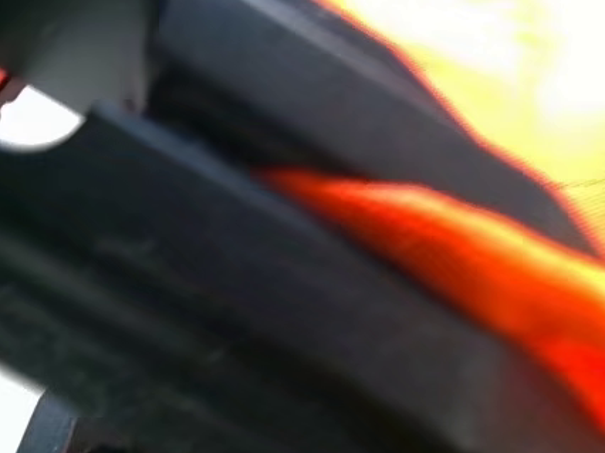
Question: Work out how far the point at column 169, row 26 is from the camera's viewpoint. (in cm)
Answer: 5.8 cm

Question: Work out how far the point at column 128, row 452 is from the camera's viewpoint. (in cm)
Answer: 6.0 cm

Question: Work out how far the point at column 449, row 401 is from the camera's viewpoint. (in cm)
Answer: 6.5 cm

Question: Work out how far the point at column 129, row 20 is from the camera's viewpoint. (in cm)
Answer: 5.9 cm

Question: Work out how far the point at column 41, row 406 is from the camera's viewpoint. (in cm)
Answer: 5.7 cm

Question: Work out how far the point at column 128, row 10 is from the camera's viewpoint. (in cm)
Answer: 5.9 cm

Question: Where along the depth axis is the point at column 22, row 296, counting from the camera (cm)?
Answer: 5.5 cm

